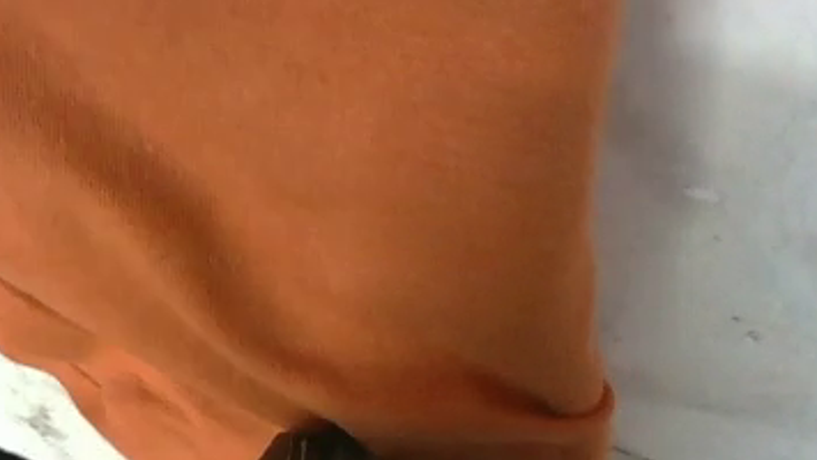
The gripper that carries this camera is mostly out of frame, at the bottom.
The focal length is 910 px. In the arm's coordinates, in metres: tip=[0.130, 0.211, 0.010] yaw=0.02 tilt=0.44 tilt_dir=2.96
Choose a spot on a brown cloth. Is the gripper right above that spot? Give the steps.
Brown cloth: at (208, 67)
Spot straight below the gripper: (334, 437)
Offset right in the picture ≈ -0.010 m
Offset up in the picture ≈ 0.068 m
Picture right, in the arm's axes = (cos(yaw), sin(yaw)) = (cos(0.02), sin(0.02)) = (1.000, 0.020)
Picture up, in the arm's axes = (-sin(yaw), cos(yaw)) = (-0.020, 1.000)
Move = offset right × picture right + offset up × picture up = -0.010 × (1.000, 0.020) + 0.068 × (-0.020, 1.000) = (-0.011, 0.068) m
Goal = tip + move = (0.130, 0.211) + (-0.011, 0.068) = (0.119, 0.279) m
Distance to move = √((-0.011)² + 0.068²) = 0.069 m
Lined up (within 0.02 m)? 0.069 ≥ 0.02, so no
